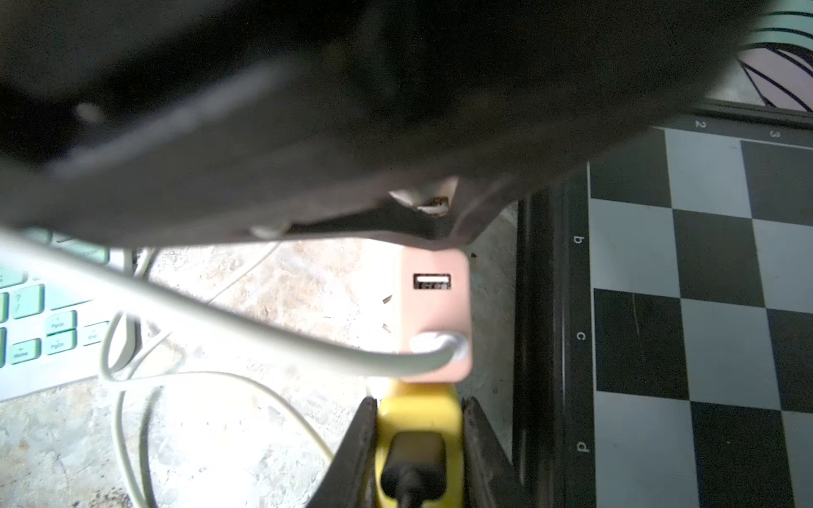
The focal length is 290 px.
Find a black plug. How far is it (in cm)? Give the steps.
Position in the image: (413, 475)
Endpoints: (383, 469), (445, 469)
Size in the image = 445 - 383 = 62 px
Real size ≈ 1.4 cm
Depth = focal length * real size / size in the image = 290 * 1.4 / 62 = 6.5 cm
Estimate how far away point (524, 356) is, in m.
0.149
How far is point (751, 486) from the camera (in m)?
0.115
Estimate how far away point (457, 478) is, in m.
0.069
